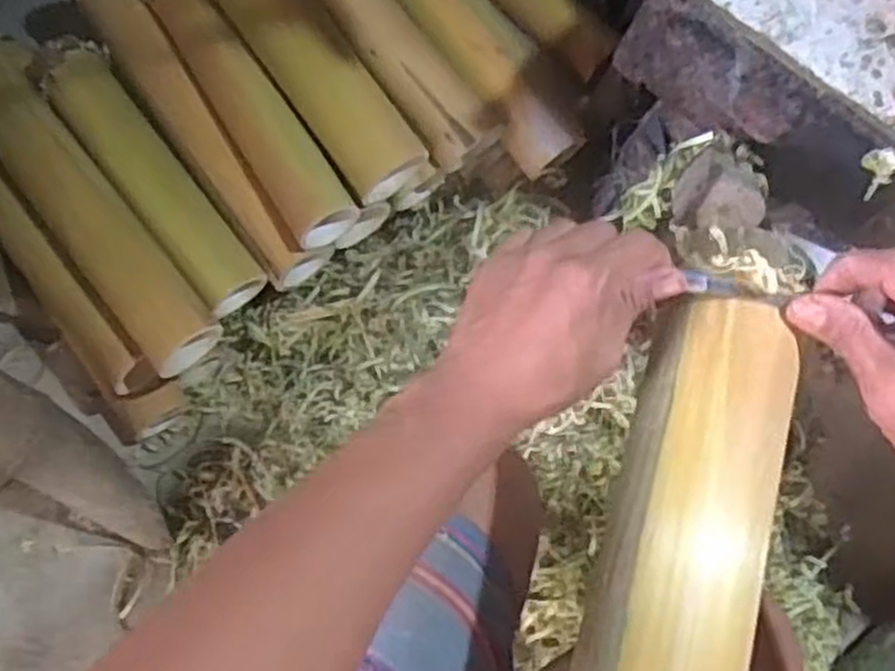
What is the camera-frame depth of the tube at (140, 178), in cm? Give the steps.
Edge pixels: (51, 47), (242, 305)
Real size across the view ≈ 33.5 cm
Apparent size = √((242 − 51)² + (305 − 47)²) = 321 px
Focal length ≈ 820 px
Depth = focal length × real size ÷ apparent size = 820 × 33.5 ÷ 321 = 85.6 cm
